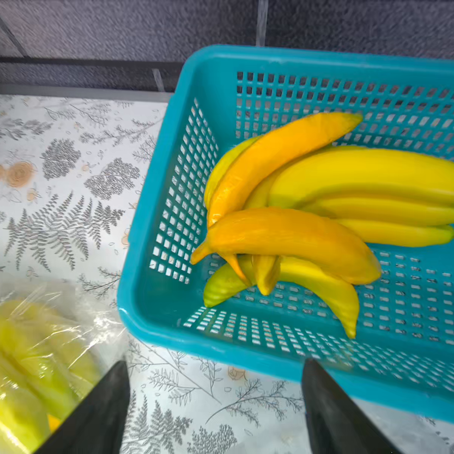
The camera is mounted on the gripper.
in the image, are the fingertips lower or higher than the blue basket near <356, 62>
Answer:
The fingertips are lower in the image.
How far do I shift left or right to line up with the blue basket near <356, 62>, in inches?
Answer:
5.1 in right, more or less.
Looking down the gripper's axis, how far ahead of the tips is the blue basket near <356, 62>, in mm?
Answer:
The blue basket near <356, 62> is 211 mm ahead.
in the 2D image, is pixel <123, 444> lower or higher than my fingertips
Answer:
In the 2D image, pixel <123, 444> appears lower than the fingertips.
